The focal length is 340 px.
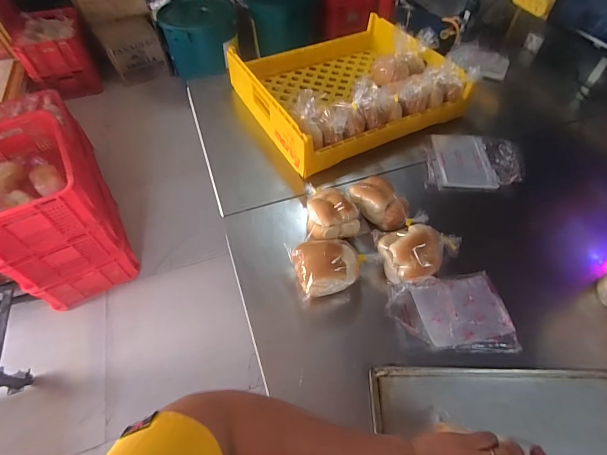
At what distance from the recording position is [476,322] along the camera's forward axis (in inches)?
24.15

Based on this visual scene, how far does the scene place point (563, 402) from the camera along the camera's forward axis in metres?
0.529

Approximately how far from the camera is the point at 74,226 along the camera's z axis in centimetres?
117.6

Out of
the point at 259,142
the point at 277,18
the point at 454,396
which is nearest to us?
the point at 454,396

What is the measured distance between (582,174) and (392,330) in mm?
1049

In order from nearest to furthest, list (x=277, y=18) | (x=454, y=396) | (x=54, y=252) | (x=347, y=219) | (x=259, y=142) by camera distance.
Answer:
1. (x=454, y=396)
2. (x=347, y=219)
3. (x=259, y=142)
4. (x=54, y=252)
5. (x=277, y=18)

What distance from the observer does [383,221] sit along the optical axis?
709 millimetres

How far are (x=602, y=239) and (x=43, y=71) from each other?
2940 millimetres

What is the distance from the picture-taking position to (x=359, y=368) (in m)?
0.610

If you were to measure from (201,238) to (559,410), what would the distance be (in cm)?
128.6

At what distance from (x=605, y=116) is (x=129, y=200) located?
2.015 meters

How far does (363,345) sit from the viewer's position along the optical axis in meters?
0.624

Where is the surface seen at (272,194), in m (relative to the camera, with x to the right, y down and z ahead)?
(-0.072, -0.078, 0.810)

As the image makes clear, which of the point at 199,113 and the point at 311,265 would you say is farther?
the point at 199,113

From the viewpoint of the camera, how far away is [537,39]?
122.5cm

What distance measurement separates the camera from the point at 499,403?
53.2 centimetres

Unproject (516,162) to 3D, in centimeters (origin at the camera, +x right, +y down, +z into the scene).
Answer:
(54.2, -16.4, 84.6)

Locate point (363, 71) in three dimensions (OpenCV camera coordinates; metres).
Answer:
(0.206, -0.531, 1.144)

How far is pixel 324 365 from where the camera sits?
61.6 cm

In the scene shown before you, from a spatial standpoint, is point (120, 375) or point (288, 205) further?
point (120, 375)

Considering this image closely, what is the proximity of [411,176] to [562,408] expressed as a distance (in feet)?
1.820

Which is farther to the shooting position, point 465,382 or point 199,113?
point 199,113

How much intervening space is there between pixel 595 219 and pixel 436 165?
2.412ft
